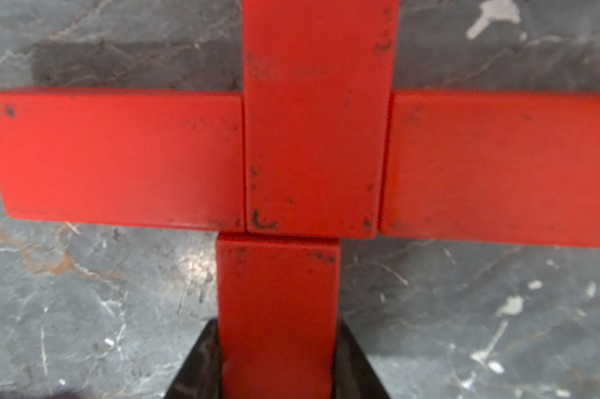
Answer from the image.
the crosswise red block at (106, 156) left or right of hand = left
